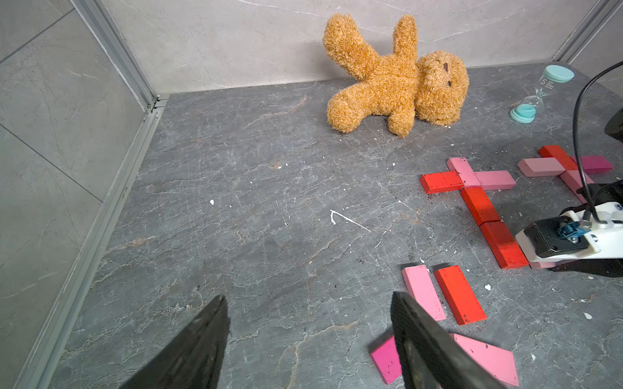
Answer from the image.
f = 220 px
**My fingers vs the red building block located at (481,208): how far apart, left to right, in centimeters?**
It comes to 26.4 cm right.

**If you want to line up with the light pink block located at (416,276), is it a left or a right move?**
Right, as far as I can tell.

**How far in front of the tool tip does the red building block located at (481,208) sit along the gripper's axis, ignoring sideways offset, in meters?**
0.223 m forward.

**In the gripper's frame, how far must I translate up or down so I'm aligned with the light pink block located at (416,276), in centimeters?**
It's 13.7 cm down.

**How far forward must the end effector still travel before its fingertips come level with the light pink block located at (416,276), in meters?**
It's 0.139 m.

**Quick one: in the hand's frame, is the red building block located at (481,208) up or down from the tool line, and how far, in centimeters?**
You'd move 9.2 cm down.

